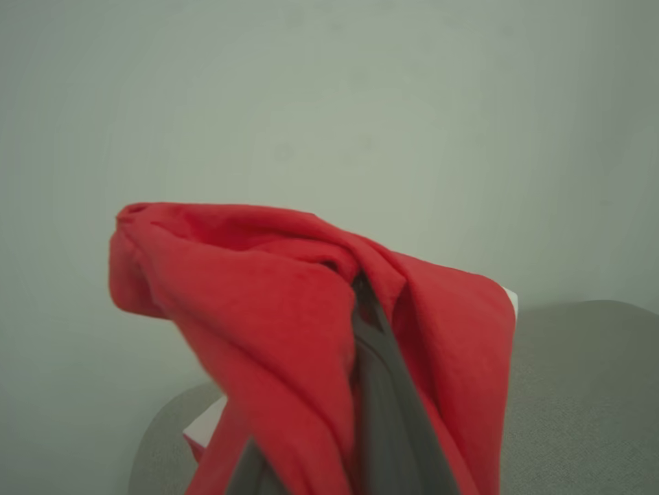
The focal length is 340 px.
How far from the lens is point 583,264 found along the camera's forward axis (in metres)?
0.65

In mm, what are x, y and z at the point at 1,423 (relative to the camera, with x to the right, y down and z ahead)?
(-450, 239, 458)

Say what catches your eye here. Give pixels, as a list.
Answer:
- red garment (248, 289)

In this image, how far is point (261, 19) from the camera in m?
0.38

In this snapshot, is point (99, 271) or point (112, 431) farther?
point (112, 431)

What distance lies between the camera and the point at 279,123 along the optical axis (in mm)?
422

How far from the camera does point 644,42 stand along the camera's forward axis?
50.1 cm

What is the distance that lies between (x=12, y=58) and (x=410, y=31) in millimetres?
413

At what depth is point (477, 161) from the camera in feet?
1.66

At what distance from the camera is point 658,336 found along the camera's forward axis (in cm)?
52.4

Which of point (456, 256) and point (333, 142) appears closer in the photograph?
point (333, 142)

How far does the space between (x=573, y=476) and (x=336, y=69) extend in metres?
0.50

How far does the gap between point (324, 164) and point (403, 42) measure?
175 millimetres

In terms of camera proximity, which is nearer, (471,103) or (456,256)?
(471,103)

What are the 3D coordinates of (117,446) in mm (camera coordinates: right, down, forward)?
(-332, 310, 522)

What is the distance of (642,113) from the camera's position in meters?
0.56

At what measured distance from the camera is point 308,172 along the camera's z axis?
1.479 feet

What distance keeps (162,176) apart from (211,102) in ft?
0.33
